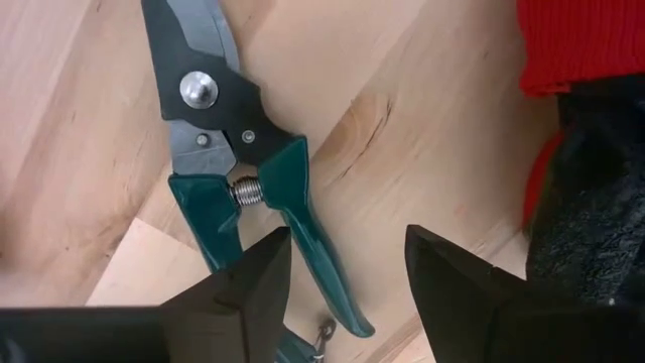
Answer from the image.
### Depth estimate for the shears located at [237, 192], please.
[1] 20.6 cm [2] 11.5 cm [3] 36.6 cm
2

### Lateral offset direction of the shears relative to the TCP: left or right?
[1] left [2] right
1

